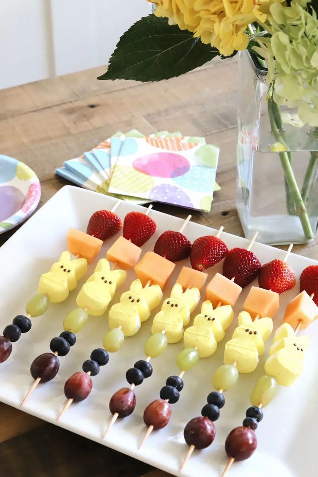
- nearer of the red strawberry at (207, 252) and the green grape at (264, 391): the green grape
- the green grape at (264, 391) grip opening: 0.018 metres
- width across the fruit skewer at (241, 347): 0.029 metres
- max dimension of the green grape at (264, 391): 0.027 metres
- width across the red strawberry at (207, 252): 0.036 metres
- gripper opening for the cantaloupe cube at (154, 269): 0.029 metres
